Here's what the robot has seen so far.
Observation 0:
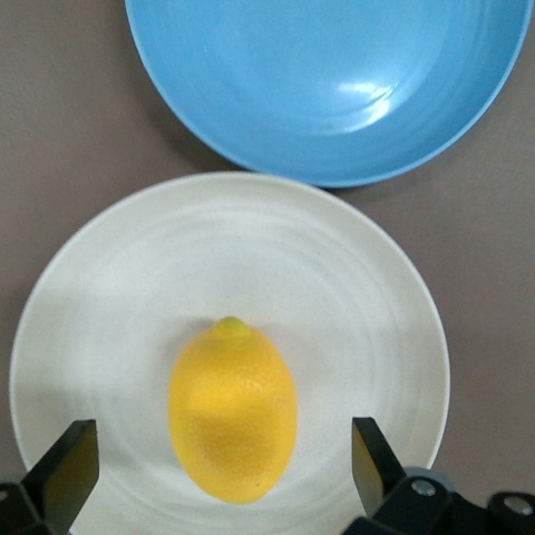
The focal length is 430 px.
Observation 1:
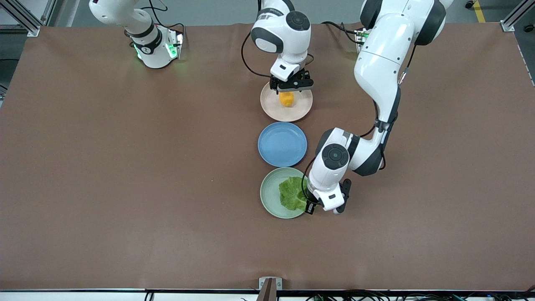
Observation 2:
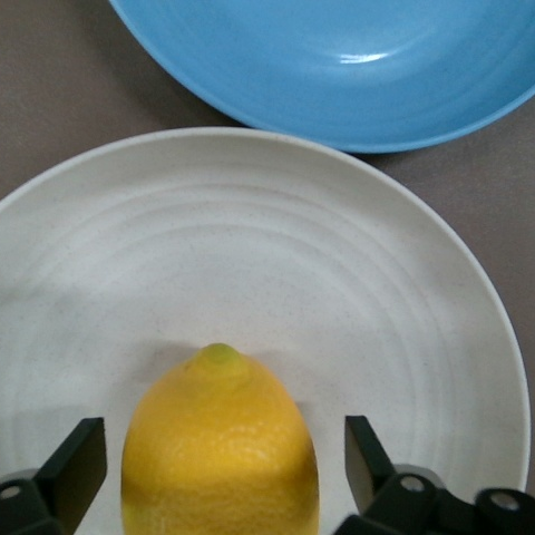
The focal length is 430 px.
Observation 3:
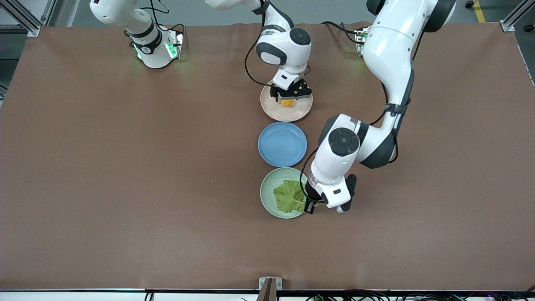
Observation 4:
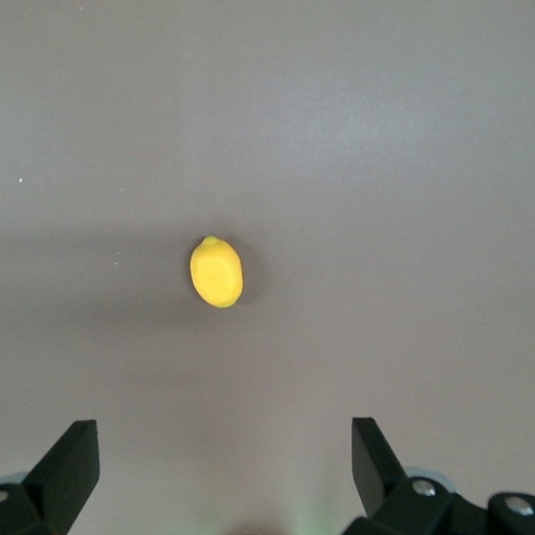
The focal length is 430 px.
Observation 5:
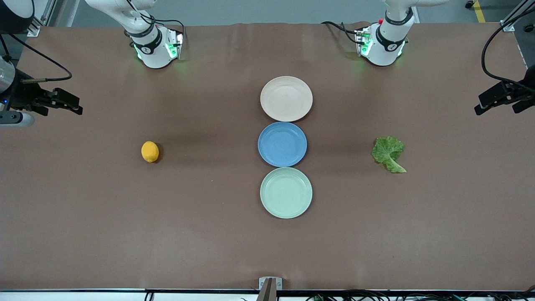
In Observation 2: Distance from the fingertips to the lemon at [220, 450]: 0.048 meters.
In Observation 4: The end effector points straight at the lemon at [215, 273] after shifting 0.031 meters to the left and 0.014 meters up.
